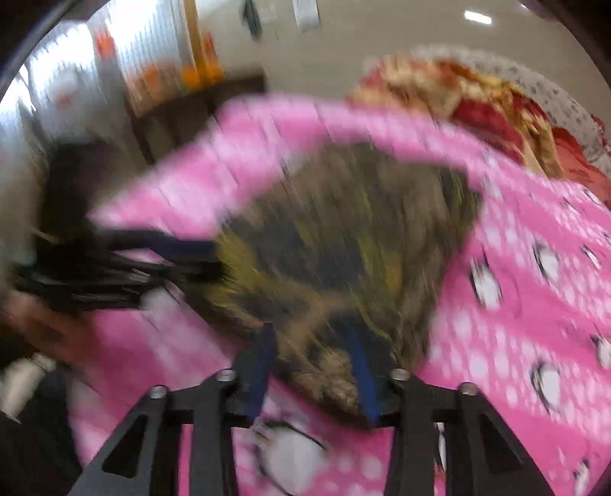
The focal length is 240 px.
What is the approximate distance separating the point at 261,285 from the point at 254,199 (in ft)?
0.414

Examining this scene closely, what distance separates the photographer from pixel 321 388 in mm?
115

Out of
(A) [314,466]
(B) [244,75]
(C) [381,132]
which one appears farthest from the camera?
(B) [244,75]

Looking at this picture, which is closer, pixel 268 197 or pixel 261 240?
pixel 261 240

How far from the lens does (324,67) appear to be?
106.2 centimetres

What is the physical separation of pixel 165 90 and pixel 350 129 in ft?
5.027

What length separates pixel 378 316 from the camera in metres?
0.129

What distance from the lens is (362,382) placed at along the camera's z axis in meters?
0.078

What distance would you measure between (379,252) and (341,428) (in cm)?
11.7

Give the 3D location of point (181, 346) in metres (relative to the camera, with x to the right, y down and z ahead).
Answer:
(-0.102, 0.062, 0.165)

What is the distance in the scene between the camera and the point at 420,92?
1.567 ft

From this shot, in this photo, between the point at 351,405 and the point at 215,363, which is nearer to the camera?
the point at 351,405

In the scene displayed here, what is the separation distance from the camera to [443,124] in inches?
14.04

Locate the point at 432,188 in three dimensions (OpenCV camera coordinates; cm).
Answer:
(11.6, -7.7, 19.0)

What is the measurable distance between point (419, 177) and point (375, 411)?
0.220m

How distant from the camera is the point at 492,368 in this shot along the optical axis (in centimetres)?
12.3

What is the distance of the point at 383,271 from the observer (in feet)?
0.477
